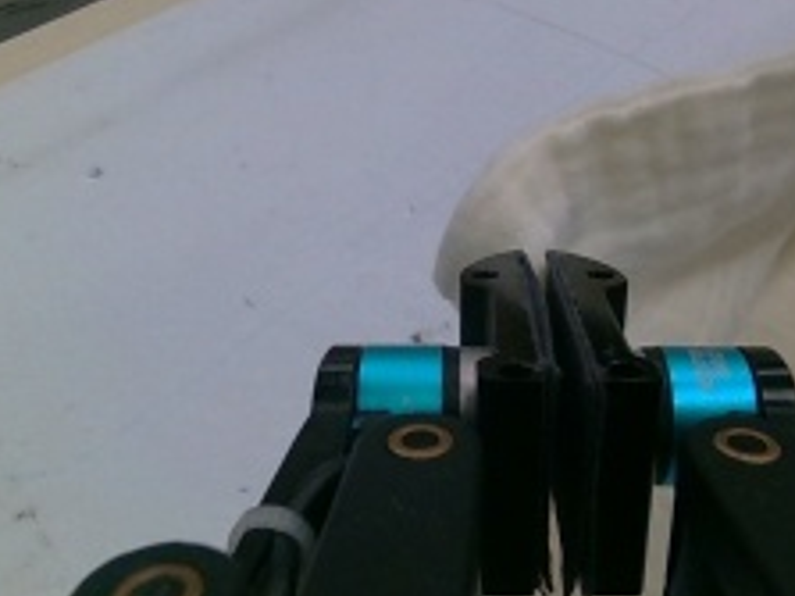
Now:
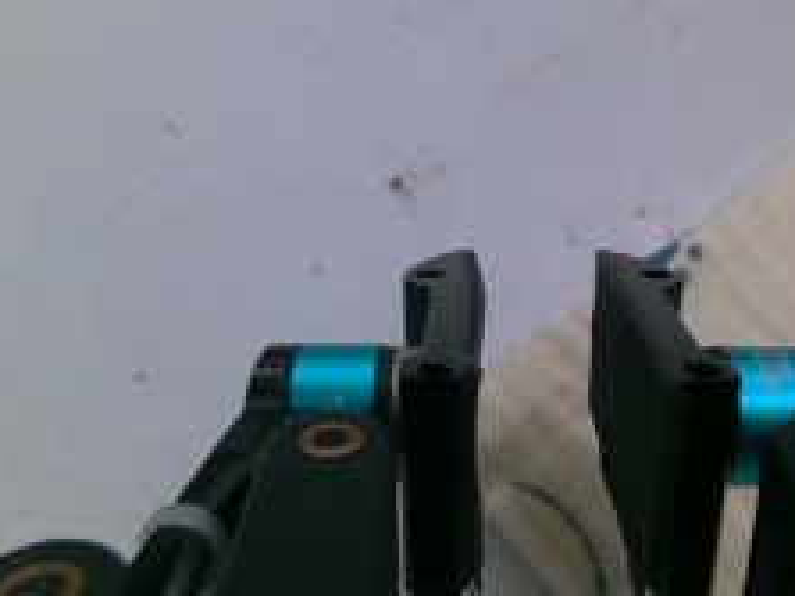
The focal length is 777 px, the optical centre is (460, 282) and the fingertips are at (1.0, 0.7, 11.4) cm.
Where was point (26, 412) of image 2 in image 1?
[167, 519]
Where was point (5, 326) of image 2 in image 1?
[145, 457]
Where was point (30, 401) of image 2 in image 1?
[169, 511]
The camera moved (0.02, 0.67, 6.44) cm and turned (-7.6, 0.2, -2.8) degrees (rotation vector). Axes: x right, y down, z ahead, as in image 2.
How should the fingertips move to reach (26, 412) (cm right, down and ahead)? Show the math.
In image 1: (167, 519)
Lens distortion: small
Without the rotation = (167, 519) rotated by (7.6, -0.2, 2.8) degrees = (164, 396)
Parallax in x = 164 - 26 = 138 px
Pixels from centre = 164 - 460 = -296 px
Depth = (focal length * move right - pixels from centre * move ahead) / parallax = (777 * 0.02 - (-296) * 6.44) / 138 = (15.54 - (-1906.24)) / 138 = 1921.78 / 138 = 13.9 cm
Right of the camera = (x - centre x) * depth / focal length = (26 - 460) * 13.9 / 777 = -7.8 cm
Down from the camera = (y - centre y) * depth / focal length = (412 - 282) * 13.9 / 777 = 2.3 cm
Offset = (right, down, depth) - fingertips = (-7.8, 2.3, 13.9) - (1.0, 0.7, 11.4) = (-8.8, 1.6, 2.5) cm
If I closed now, would that point be between the fingertips? no
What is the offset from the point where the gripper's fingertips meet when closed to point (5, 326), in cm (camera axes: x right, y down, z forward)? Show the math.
In image 1: (145, 457)
Lens distortion: small
Without the rotation = (145, 457) rotated by (7.6, -0.2, 2.8) degrees = (142, 336)
Parallax in x = 142 - 5 = 137 px
Pixels from centre = 142 - 460 = -318 px
Depth = (focal length * move right - pixels from centre * move ahead) / parallax = (777 * 0.02 - (-318) * 6.44) / 137 = (15.54 - (-2047.92)) / 137 = 2063.46 / 137 = 15.1 cm
Right of the camera = (x - centre x) * depth / focal length = (5 - 460) * 15.1 / 777 = -8.8 cm
Down from the camera = (y - centre y) * depth / focal length = (326 - 282) * 15.1 / 777 = 0.9 cm
Offset = (right, down, depth) - fingertips = (-8.8, 0.9, 15.1) - (1.0, 0.7, 11.4) = (-9.8, 0.2, 3.7) cm
If I closed now, would that point be between the fingertips? no
